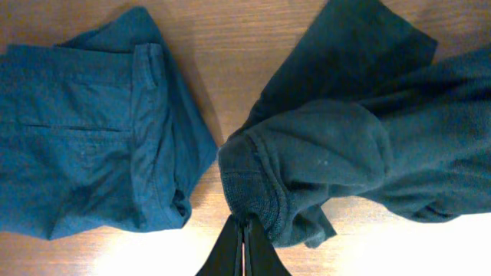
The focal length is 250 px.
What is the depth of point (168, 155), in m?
0.279
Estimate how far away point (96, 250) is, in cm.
34.1
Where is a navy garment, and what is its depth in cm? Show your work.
Position in the image: (108, 146)
Endpoints: (96, 30), (111, 225)
Span in the image = √((111 - 96)² + (225 - 30)²) = 196 px
True span ≈ 24.0 cm
Distance = focal length × true span / span in the image = 250 × 24.0 / 196 = 30.6 cm
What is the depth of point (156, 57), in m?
0.273
